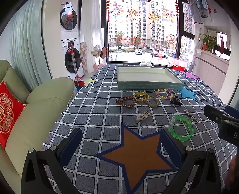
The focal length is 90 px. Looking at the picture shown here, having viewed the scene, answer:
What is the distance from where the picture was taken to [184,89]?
360mm

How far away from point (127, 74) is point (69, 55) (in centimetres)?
139.6

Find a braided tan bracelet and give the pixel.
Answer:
[152,101]

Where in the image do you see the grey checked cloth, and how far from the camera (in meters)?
(95, 113), 0.249 meters

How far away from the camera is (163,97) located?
11.57 inches

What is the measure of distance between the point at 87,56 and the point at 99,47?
0.341m

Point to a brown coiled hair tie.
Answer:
(126,101)

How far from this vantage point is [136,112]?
25.0 cm

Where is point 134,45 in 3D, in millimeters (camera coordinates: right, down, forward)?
(336, -1335, 1863)

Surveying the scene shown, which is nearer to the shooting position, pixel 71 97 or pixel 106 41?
pixel 71 97

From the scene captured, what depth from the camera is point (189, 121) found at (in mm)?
199

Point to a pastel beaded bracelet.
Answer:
(164, 93)

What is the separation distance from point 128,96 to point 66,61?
4.793 feet

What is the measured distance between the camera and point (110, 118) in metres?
0.234

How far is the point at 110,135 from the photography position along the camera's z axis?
0.195 meters

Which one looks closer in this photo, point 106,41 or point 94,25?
point 94,25

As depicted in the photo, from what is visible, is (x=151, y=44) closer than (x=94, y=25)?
No

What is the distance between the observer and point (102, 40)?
1.721 m

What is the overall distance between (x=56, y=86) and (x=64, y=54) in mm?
1005

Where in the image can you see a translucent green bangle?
(181, 128)

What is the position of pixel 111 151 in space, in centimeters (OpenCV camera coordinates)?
(-1.8, 9.8, 16.2)

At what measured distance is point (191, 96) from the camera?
31.2cm
